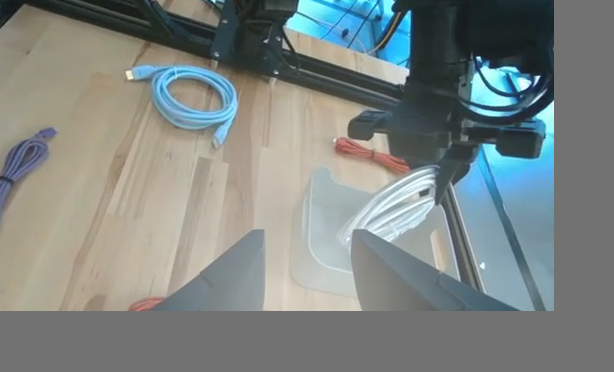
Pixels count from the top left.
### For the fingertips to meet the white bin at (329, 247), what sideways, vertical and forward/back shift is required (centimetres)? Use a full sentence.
The TCP reaches the white bin at (329, 247) after a tool-frame translation of 5.6 cm right, 18.9 cm down and 31.1 cm forward.

